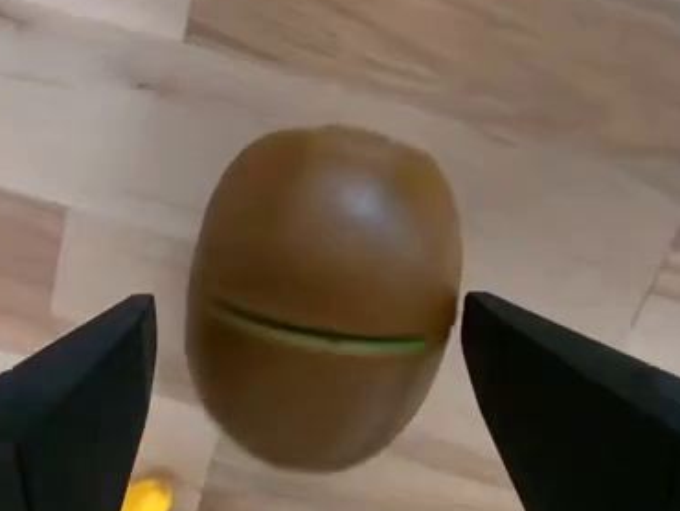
<question>Homework: in the wrist camera image, how far above or below the gripper axis is the kiwi? Give it in centimeters. No need to be exact.</question>
<answer>Up: 1 cm</answer>
